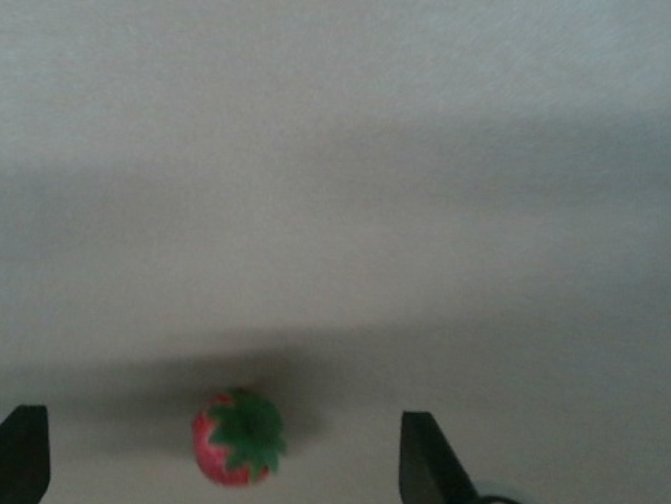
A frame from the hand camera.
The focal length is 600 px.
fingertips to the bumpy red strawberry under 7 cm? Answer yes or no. Yes.
